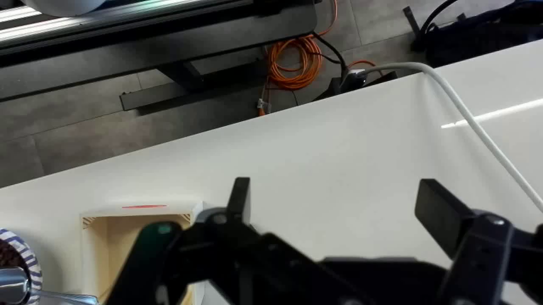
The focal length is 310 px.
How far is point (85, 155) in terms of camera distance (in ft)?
4.194

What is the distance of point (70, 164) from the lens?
127.6 cm

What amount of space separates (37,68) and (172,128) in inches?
34.86

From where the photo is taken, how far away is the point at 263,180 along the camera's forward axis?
0.436 meters

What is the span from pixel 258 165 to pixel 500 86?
373 millimetres

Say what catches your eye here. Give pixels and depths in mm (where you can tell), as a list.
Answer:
- box (139, 210): 375 mm
- white cable (480, 131)

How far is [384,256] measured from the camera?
45.1cm

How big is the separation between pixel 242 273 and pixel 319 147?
0.356m

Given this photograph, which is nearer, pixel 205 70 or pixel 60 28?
pixel 60 28

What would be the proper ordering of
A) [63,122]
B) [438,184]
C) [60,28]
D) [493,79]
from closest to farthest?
[438,184] < [60,28] < [493,79] < [63,122]

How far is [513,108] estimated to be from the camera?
18.04 inches

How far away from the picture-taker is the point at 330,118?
44.2 cm

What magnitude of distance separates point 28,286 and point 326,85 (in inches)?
46.31

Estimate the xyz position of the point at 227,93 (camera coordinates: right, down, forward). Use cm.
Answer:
(-19.1, -25.2, 130.0)

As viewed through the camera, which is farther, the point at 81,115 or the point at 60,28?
the point at 81,115

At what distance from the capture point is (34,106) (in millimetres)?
1268

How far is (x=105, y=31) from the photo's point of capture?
41.0 cm

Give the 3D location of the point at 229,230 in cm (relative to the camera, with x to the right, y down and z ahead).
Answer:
(-1.5, 2.7, 10.9)
